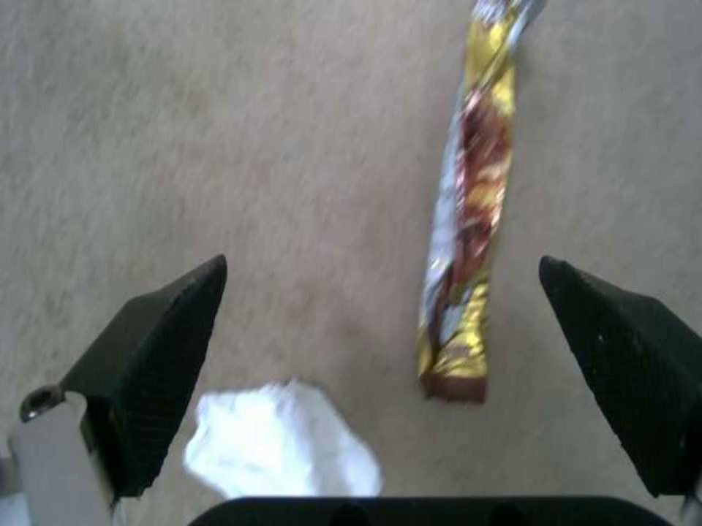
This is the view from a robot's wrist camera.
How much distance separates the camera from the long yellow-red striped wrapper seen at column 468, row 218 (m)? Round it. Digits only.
0.20
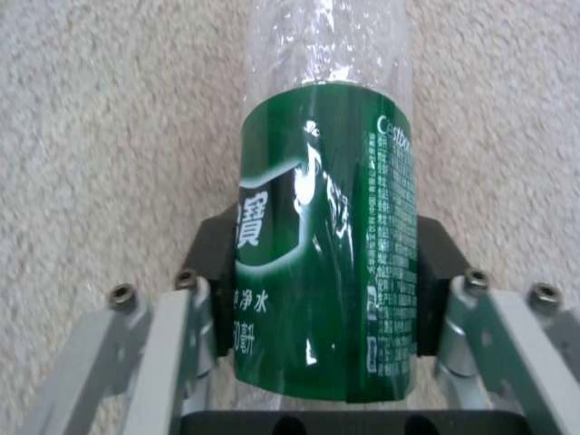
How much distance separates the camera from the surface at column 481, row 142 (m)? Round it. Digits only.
0.16
